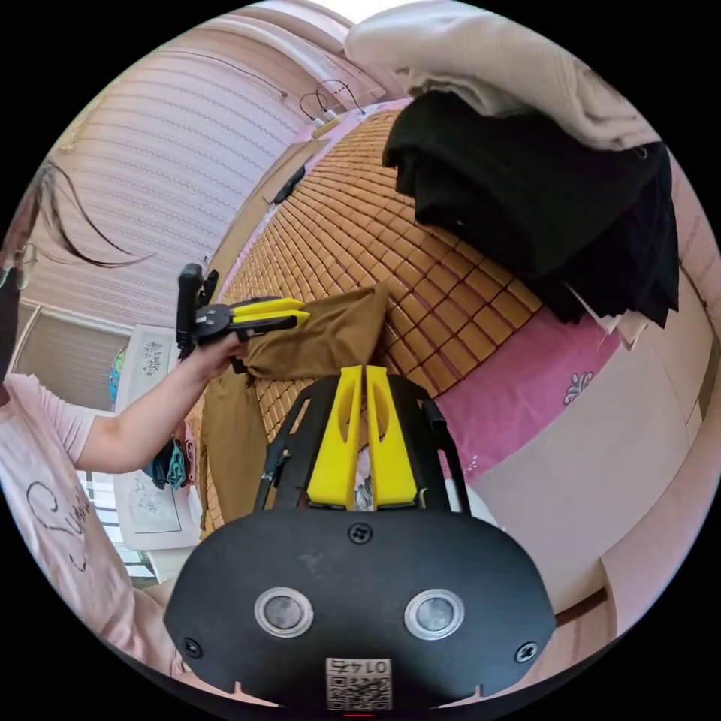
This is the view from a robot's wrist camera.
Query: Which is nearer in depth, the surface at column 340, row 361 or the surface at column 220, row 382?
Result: the surface at column 340, row 361
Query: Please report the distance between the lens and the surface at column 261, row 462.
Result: 41.7 centimetres
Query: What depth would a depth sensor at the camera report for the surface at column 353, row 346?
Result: 29.9 centimetres
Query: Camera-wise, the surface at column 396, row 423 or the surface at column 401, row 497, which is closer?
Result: the surface at column 401, row 497
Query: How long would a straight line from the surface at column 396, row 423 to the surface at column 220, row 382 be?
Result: 76.4 centimetres
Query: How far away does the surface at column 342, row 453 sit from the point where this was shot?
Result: 7.1 centimetres
